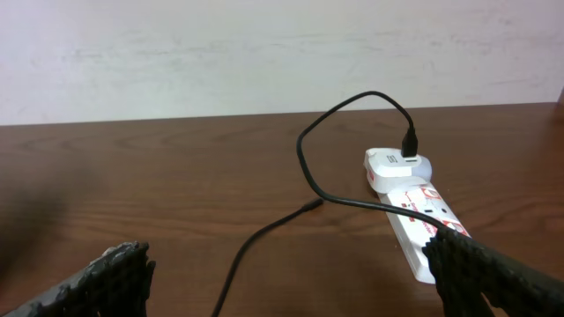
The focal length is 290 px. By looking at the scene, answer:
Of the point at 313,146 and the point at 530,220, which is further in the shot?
the point at 313,146

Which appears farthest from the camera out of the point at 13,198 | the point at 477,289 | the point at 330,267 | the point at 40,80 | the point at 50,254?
the point at 40,80

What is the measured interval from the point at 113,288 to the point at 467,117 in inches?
25.40

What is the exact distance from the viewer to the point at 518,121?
530 millimetres

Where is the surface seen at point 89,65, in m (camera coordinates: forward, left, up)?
(0.575, 0.385, 0.187)

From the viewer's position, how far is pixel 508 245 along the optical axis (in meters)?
0.293

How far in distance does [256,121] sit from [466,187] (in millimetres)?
386

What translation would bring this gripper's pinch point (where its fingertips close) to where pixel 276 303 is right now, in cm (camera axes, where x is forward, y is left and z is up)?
(15.9, 0.2, -9.5)

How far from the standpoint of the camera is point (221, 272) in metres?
0.284

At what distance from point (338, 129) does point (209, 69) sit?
28.3 centimetres

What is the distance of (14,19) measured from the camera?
0.536 metres

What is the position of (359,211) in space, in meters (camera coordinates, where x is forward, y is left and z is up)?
(0.348, -0.098, -0.066)

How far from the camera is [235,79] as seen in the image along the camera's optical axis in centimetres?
58.2

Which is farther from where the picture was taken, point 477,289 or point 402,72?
point 402,72

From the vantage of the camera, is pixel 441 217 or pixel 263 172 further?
pixel 263 172

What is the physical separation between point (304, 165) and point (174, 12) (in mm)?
371

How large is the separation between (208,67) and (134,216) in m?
0.332

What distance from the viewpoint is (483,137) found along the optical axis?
486mm

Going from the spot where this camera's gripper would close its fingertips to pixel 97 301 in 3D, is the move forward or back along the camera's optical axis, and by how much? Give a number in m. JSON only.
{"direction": "back", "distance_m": 0.026}

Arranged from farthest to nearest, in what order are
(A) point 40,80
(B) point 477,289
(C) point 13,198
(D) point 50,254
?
1. (A) point 40,80
2. (C) point 13,198
3. (D) point 50,254
4. (B) point 477,289

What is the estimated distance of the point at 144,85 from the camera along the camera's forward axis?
1.947 feet

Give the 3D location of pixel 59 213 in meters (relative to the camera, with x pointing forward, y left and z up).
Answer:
(0.375, 0.291, -0.075)

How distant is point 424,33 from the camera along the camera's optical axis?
1.736 feet

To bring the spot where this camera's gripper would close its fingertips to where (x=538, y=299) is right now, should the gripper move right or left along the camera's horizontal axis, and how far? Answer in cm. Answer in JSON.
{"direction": "right", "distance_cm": 5.3}

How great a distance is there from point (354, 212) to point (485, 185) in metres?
0.188

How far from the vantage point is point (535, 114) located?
54.8cm

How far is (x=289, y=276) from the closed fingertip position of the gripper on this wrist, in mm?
199
